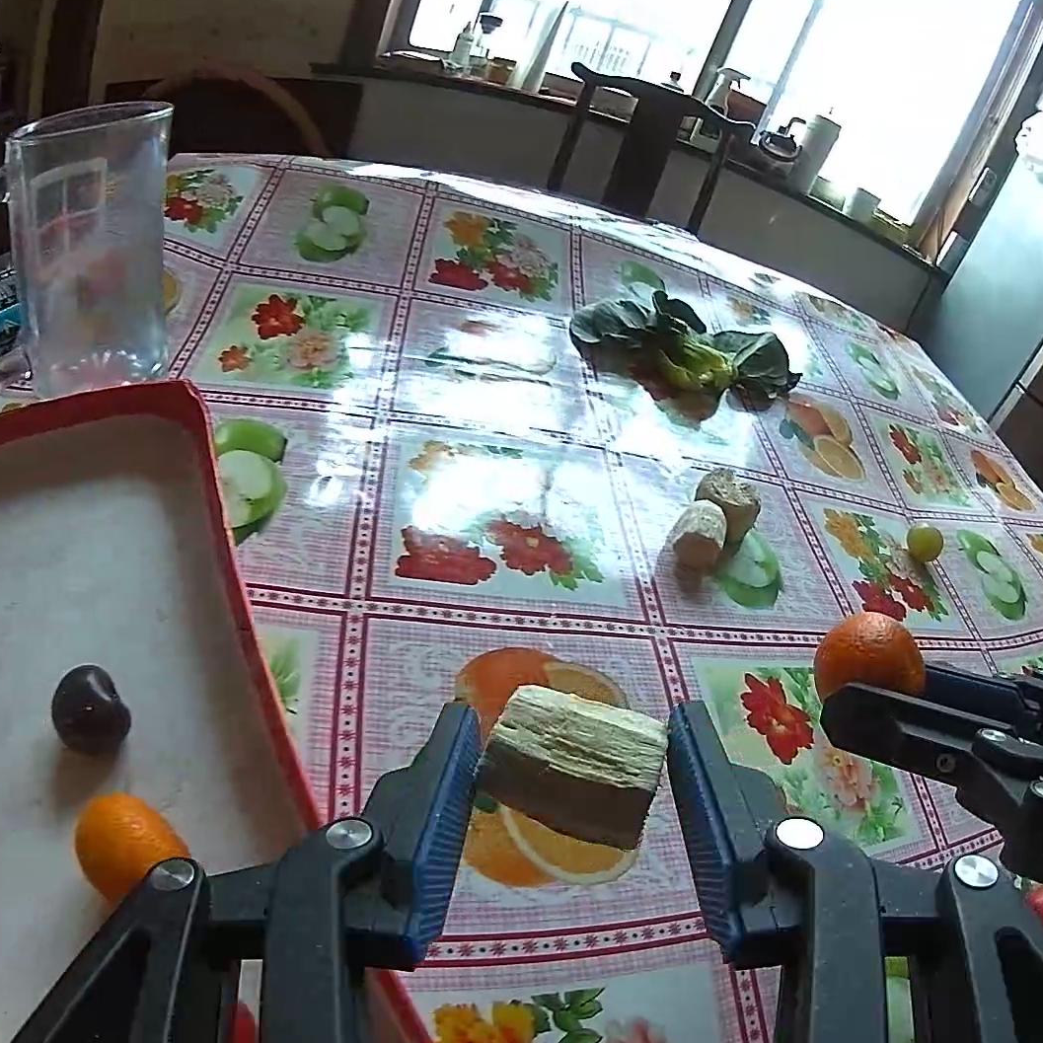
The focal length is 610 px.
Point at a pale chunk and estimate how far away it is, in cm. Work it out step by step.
Pixel: (571, 762)
Endpoints: (489, 741), (655, 789)
Size in the image = √((655 − 489)² + (789 − 741)²) = 173 px
Physical size ≈ 3.1 cm
Distance from the camera = focal length × physical size / size in the image = 610 × 3.1 / 173 = 10.9 cm
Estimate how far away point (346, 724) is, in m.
0.184
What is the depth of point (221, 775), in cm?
15.5
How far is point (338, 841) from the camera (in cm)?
7.5
